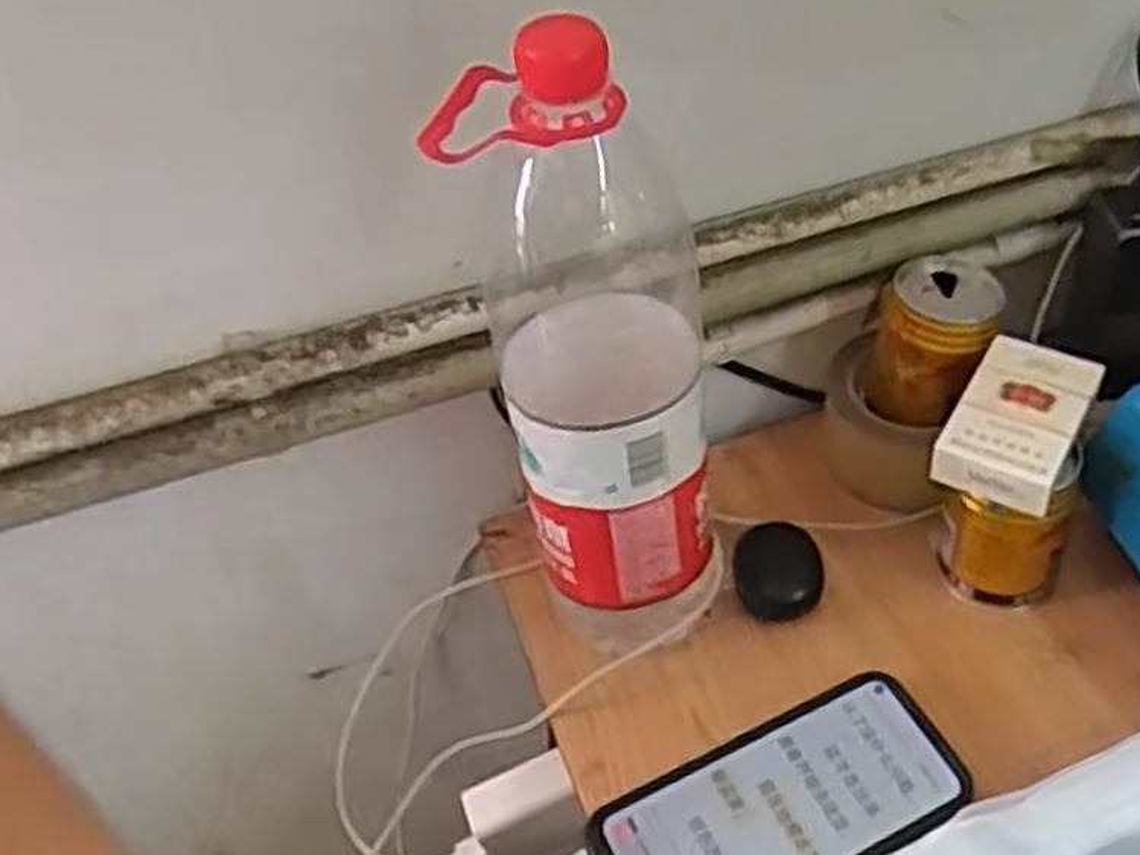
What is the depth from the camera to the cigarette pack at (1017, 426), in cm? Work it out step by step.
Opposite edges: (1045, 347), (981, 501)
Physical size parallel to the image plane ~ 8.0 cm
Size in pixels = sqrt((1045 - 981)**2 + (501 - 347)**2) = 167 px
Focal length ~ 1190 px
Distance = focal length * physical size / size in pixels = 1190 * 8.0 / 167 = 57.0 cm
